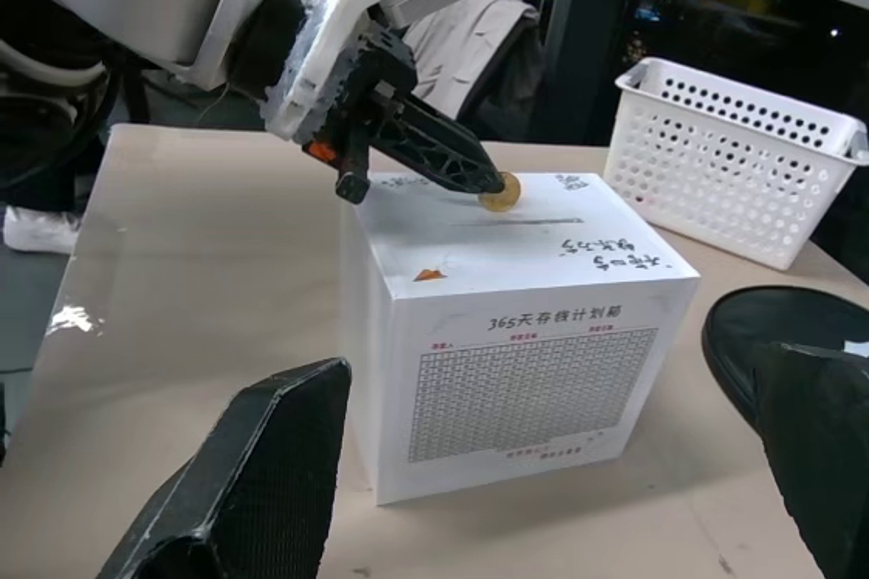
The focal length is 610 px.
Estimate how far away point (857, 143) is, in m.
0.58
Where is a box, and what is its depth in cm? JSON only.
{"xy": [507, 336], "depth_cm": 28.9}
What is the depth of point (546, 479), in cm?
37.5
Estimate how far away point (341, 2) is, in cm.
22.5
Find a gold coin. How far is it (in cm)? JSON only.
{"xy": [498, 203], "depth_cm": 32.4}
